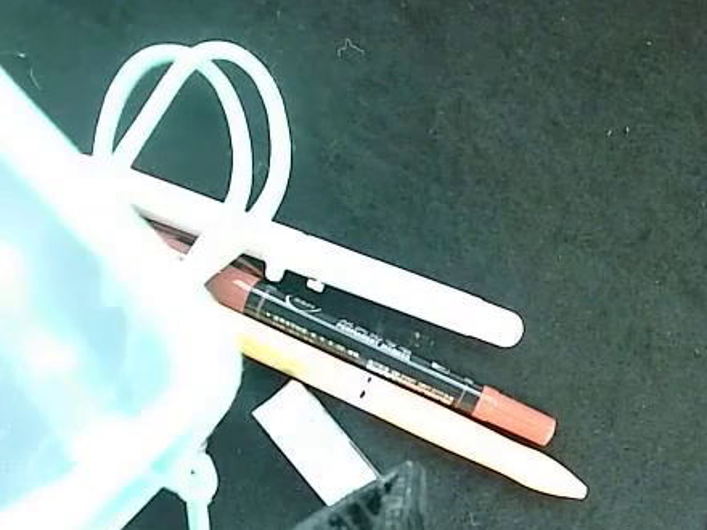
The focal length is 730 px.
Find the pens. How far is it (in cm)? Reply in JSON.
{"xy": [388, 365], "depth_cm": 22.3}
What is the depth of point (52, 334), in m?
0.22
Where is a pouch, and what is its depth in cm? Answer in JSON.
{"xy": [32, 368], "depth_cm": 22.1}
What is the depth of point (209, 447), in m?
0.23
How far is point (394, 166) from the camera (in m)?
0.24
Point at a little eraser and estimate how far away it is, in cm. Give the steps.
Pixel: (314, 440)
Edges: (293, 463), (338, 425)
Apparent span = √((338 − 293)² + (463 − 425)²) = 59 px
Physical span ≈ 1.7 cm
Depth = focal length × physical span ÷ apparent span = 730 × 1.7 ÷ 59 = 21.0 cm
